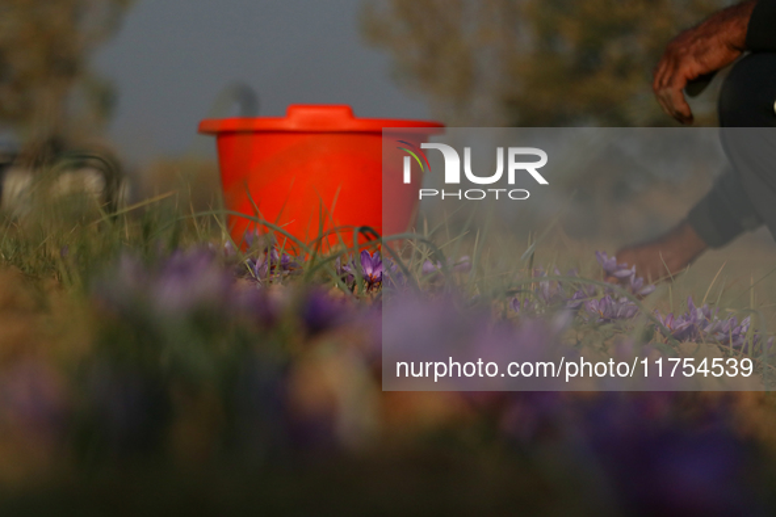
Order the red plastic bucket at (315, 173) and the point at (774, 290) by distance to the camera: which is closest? point at (774, 290)
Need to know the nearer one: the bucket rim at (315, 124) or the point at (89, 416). point at (89, 416)
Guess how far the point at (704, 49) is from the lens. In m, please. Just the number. 1.36
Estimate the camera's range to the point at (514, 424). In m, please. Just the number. 0.77
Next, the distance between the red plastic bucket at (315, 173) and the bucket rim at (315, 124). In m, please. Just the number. 0.08
